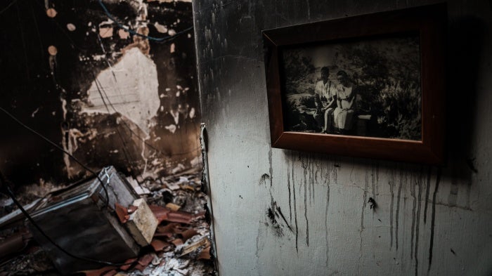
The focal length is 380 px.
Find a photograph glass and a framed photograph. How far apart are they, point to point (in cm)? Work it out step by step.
Photograph glass: at (354, 88), depth ≈ 78.4 cm
Framed photograph: at (360, 86), depth ≈ 77.8 cm
Gap in the image plane ≈ 1.0 cm
Depth gap = 78.4 - 77.8 = 0.6 cm
Straight-line distance = sqrt(gap in the image plane^2 + depth gap^2) = sqrt(1.0^2 + 0.6^2) = 1.2 cm
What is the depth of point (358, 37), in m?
0.757
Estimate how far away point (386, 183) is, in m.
0.813
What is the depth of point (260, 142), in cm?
98.4
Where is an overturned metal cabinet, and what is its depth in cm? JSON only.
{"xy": [87, 222], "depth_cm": 177.7}
